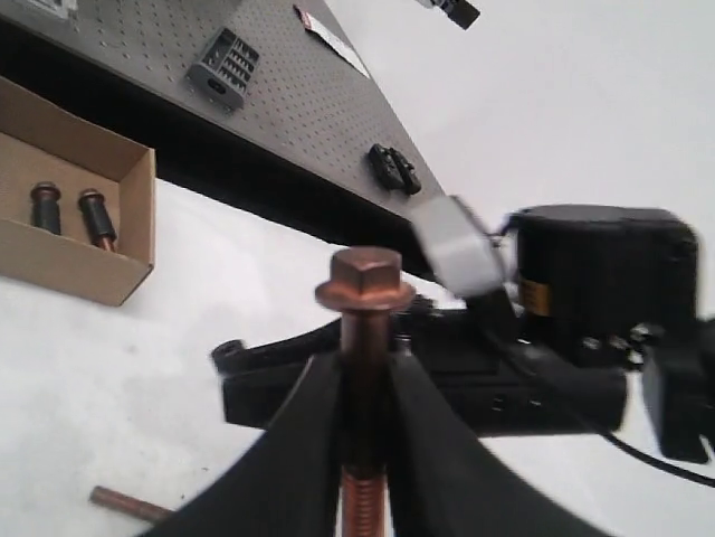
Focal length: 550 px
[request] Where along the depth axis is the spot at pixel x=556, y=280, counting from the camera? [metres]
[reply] 0.240 metres.
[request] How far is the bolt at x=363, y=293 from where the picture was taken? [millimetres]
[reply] 108 millimetres.
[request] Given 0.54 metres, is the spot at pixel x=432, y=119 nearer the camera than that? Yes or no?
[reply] No.
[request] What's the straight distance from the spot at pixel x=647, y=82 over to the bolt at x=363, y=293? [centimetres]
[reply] 92.9 centimetres.
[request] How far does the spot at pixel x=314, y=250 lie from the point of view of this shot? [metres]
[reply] 0.702 metres.
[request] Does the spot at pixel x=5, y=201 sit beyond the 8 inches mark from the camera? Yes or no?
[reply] Yes.
